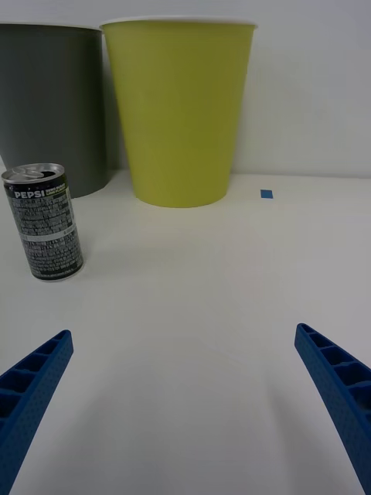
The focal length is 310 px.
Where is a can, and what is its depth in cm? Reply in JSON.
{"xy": [45, 222], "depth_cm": 26.6}
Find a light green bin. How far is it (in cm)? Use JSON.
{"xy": [178, 108], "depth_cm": 37.1}
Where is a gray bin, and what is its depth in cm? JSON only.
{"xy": [54, 100], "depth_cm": 40.2}
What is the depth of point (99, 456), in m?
0.17
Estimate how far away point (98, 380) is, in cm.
20.5
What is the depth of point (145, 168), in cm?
43.3
